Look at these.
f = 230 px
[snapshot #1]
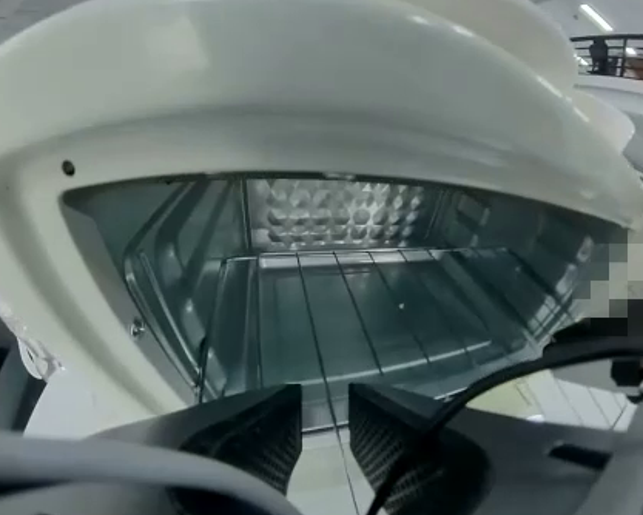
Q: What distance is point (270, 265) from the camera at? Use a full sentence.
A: The distance from the camera to point (270, 265) comes out to 28.7 cm.
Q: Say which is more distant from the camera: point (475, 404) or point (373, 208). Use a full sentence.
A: Of point (475, 404) and point (373, 208), the more remote from the camera is point (373, 208).
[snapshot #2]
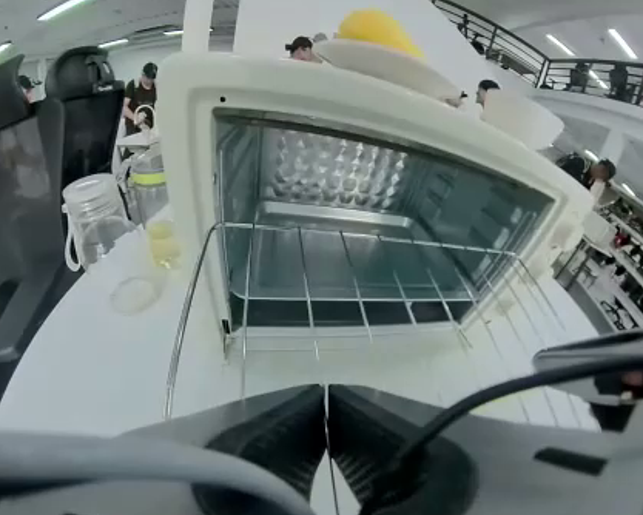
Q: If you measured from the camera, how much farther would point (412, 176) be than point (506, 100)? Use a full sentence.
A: Relative to point (506, 100), point (412, 176) is further back by 22.7 cm.
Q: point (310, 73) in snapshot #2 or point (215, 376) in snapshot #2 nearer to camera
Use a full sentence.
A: Checking point (310, 73) in snapshot #2 against point (215, 376) in snapshot #2, the one with less depth is point (310, 73) in snapshot #2.
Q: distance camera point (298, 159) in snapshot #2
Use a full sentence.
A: Seen from the camera, point (298, 159) in snapshot #2 lies at a depth of 37.2 cm.
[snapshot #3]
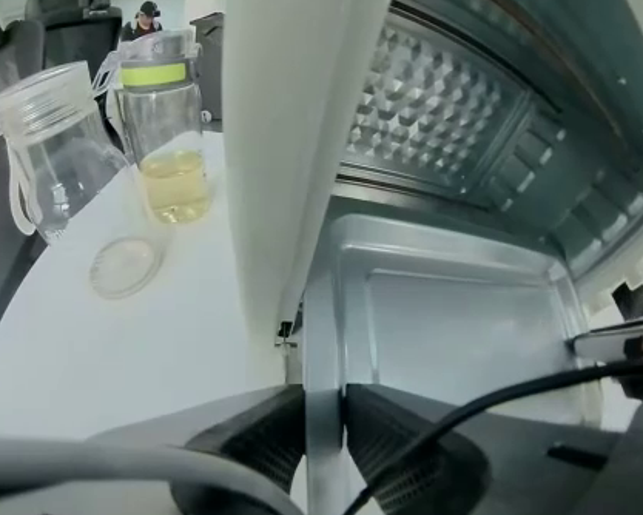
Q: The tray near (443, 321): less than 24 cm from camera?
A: yes
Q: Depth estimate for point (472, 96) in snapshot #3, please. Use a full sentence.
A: The depth of point (472, 96) in snapshot #3 is 24.4 cm.
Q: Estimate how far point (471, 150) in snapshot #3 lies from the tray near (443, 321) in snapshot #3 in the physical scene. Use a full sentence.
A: The distance separating the tray near (443, 321) in snapshot #3 and point (471, 150) in snapshot #3 is roughly 30.5 cm.
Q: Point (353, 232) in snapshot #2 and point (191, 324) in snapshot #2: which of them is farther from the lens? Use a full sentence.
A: Of point (353, 232) in snapshot #2 and point (191, 324) in snapshot #2, the one sitting further away is point (353, 232) in snapshot #2.
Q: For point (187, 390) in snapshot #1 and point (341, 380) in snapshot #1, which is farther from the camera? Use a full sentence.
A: Out of point (187, 390) in snapshot #1 and point (341, 380) in snapshot #1, the one further from the camera is point (341, 380) in snapshot #1.
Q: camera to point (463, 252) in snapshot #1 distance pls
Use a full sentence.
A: The distance between the lens and point (463, 252) in snapshot #1 is 31.1 cm.
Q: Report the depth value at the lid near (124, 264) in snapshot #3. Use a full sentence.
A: The lid near (124, 264) in snapshot #3 lies at roughly 17.0 cm from the camera.
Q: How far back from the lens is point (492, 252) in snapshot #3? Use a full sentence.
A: In camera coordinates, point (492, 252) in snapshot #3 has a depth of 17.0 cm.
